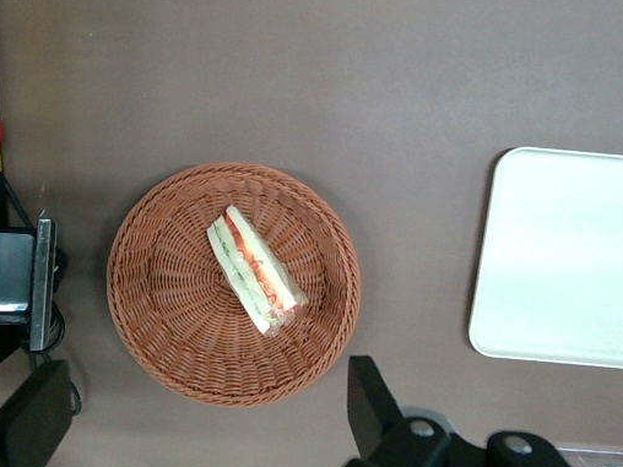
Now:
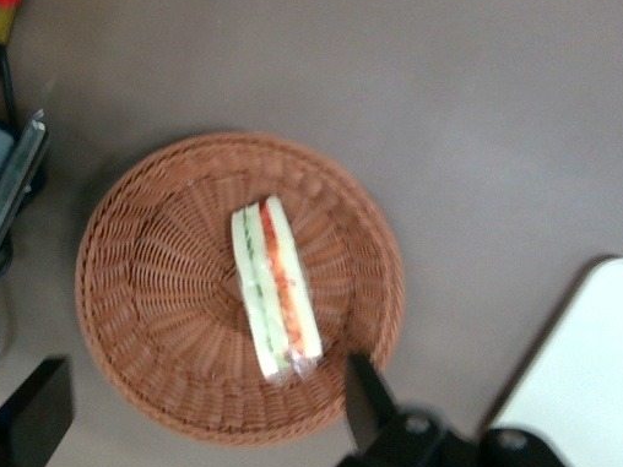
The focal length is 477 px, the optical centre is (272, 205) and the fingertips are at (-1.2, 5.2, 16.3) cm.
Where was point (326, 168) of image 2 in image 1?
[256, 172]
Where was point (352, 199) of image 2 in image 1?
[284, 186]
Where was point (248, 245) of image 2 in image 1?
[223, 247]
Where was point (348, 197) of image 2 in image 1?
[281, 186]
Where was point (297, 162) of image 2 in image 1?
[235, 175]
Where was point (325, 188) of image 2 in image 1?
[264, 185]
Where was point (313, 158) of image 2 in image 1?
[244, 169]
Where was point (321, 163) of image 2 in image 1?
[251, 170]
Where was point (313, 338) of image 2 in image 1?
[286, 294]
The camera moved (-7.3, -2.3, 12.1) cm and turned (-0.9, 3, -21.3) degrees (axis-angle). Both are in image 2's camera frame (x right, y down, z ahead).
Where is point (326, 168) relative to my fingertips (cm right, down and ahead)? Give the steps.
Same point in image 1: (256, 172)
Lens distortion: small
With the camera's turn undone = (256, 172) rotated by (0.9, -3, 21.3) degrees = (246, 156)
Shift in x = 246 − 326 = -80 px
Pixels from centre = 246 − 272 = -26 px
Depth = (focal length × move right − pixels from centre × move ahead) ÷ shift = (477 × (-7.3) − (-26) × 12.1) ÷ (-80) = (-3482.1 − (-314.6)) ÷ (-80) = -3167.5 ÷ (-80) = 39.6 cm
Right of the camera = (x − centre x) × depth ÷ focal length = (326 − 272) × 39.6 ÷ 477 = 4.5 cm
Down from the camera = (y − centre y) × depth ÷ focal length = (168 − 205) × 39.6 ÷ 477 = -3.1 cm
From the fingertips = (right, down, depth) − fingertips = (4.5, -3.1, 39.6) − (-1.2, 5.2, 16.3) = (5.7, -8.3, 23.3) cm
Between the fingers? no
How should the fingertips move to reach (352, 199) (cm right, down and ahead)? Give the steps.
Same point in image 1: (284, 186)
Lens distortion: small
With the camera's turn undone = (284, 186) rotated by (0.9, -3, 21.3) degrees = (267, 180)
Shift in x = 267 − 352 = -85 px
Pixels from centre = 267 − 272 = -5 px
Depth = (focal length × move right − pixels from centre × move ahead) ÷ shift = (477 × (-7.3) − (-5) × 12.1) ÷ (-85) = (-3482.1 − (-60.5)) ÷ (-85) = -3421.6 ÷ (-85) = 40.3 cm
Right of the camera = (x − centre x) × depth ÷ focal length = (352 − 272) × 40.3 ÷ 477 = 6.8 cm
Down from the camera = (y − centre y) × depth ÷ focal length = (199 − 205) × 40.3 ÷ 477 = -0.5 cm
From the fingertips = (right, down, depth) − fingertips = (6.8, -0.5, 40.3) − (-1.2, 5.2, 16.3) = (8.0, -5.7, 24.0) cm
Between the fingers? no
